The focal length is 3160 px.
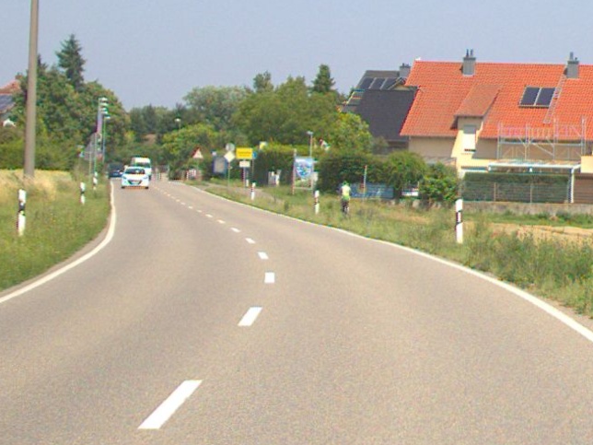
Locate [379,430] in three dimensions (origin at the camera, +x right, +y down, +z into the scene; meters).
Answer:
(0.48, 1.20, 18.29)

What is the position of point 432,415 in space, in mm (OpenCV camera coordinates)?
(828, 1175, 19267)

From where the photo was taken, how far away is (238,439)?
701 inches

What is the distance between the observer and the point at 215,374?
2316 cm

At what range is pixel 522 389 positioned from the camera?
21617mm

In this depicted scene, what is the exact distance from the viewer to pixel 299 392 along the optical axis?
21138 mm

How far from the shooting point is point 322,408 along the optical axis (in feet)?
65.6

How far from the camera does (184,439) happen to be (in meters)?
17.7

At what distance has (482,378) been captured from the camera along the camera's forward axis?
74.4ft

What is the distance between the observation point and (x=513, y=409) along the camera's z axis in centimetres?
1973

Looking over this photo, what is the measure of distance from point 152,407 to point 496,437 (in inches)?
124

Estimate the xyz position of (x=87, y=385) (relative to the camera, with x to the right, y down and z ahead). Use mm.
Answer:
(-1438, 1118, 21912)

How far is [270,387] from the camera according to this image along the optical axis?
21.9 metres
